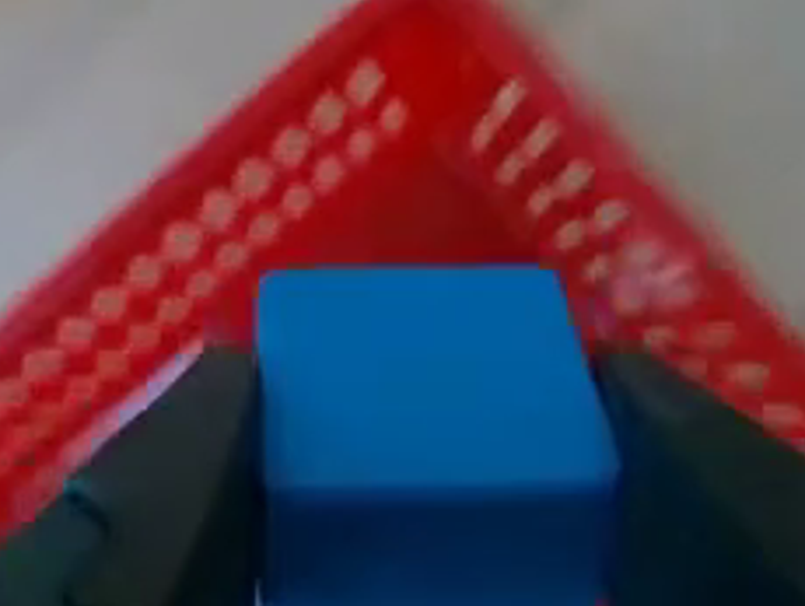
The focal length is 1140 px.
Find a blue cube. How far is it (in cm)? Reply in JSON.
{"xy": [428, 488], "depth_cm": 8.8}
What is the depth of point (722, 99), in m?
0.199
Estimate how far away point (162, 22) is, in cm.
21.3
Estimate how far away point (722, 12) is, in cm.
19.9
